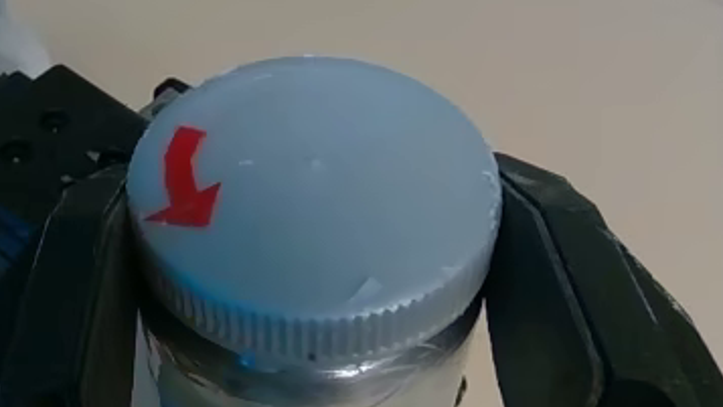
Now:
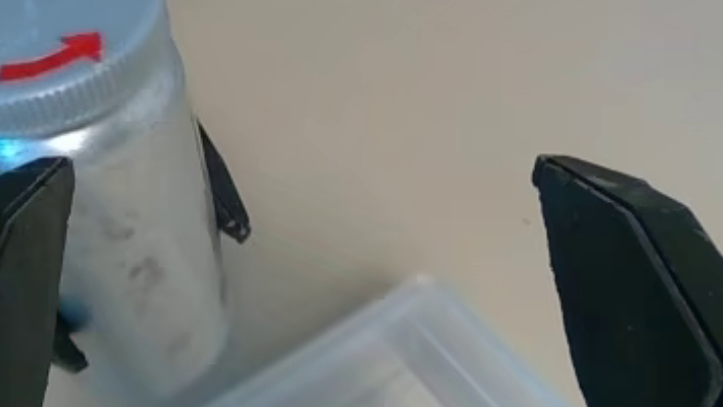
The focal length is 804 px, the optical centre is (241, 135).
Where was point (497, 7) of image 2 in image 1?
[491, 93]
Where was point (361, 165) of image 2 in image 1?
hidden
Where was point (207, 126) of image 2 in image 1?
hidden
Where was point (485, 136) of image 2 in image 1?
hidden
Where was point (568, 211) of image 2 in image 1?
on the gripper
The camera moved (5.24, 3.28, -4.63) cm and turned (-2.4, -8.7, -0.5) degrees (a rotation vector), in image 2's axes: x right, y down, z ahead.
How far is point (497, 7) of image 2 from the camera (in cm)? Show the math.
Same point in image 1: (491, 93)
Lens distortion: small
Without the rotation = (491, 93) rotated by (2.4, 8.7, 0.5) degrees = (634, 58)
Disparity in x = 634 − 497 = 137 px
Pixels from centre = 634 − 241 = 393 px
Depth = (focal length × move right − pixels from centre × move ahead) ÷ disparity = (804 × 5.24 − 393 × (-4.63)) ÷ 137 = (4212.96 − (-1819.59)) ÷ 137 = 6032.55 ÷ 137 = 44.0 cm
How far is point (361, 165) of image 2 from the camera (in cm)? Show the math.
Same point in image 1: hidden, so can't triangulate
Estimated depth ≈ 36.1 cm
